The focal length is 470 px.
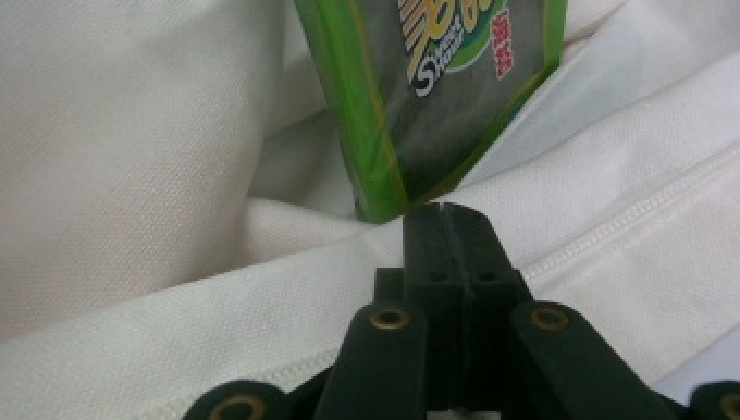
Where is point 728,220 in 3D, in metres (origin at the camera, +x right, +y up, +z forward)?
(0.092, -0.003, 0.116)

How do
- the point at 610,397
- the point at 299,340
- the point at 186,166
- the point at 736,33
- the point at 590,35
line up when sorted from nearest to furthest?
the point at 610,397, the point at 299,340, the point at 186,166, the point at 736,33, the point at 590,35

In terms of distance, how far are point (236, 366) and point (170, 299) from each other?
0.020 m

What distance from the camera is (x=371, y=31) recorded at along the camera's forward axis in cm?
11.0

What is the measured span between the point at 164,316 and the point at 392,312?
0.052 m

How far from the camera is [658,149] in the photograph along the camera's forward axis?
12.6cm

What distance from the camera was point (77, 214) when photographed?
3.95 inches

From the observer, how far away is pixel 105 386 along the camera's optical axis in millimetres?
91

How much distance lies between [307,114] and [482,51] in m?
0.064

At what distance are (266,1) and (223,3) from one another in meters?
0.012

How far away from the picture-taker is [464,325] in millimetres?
76

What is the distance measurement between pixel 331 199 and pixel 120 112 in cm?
7.0

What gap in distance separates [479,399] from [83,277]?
0.276ft

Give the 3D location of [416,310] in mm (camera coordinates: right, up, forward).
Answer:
(7, -15, 72)

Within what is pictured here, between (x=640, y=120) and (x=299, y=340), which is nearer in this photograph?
(x=299, y=340)

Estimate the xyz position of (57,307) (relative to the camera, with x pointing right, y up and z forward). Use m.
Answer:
(-0.065, -0.021, 0.102)

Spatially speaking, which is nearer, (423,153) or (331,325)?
(331,325)

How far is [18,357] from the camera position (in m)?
0.093

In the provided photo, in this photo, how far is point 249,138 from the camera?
138 mm

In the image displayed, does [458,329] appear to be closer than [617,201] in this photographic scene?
Yes

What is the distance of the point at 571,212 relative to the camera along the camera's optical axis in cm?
11.2

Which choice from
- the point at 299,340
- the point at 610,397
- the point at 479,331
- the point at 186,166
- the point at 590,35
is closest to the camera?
the point at 610,397

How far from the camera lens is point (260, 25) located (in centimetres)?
13.3
